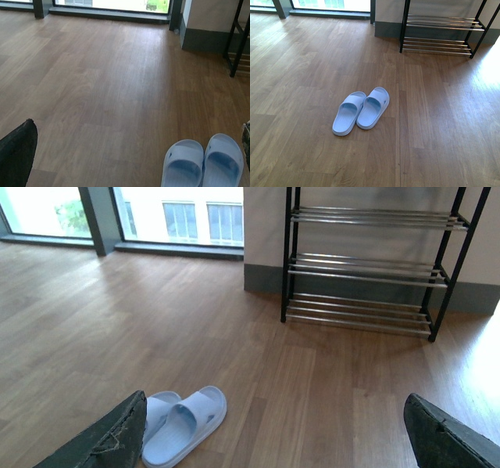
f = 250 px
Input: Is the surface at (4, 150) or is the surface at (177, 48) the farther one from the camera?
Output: surface at (177, 48)
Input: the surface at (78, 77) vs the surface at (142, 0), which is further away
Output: surface at (142, 0)
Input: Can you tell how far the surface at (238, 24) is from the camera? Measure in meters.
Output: 1.103
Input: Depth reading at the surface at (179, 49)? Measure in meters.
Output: 1.248
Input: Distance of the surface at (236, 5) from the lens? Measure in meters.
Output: 1.129
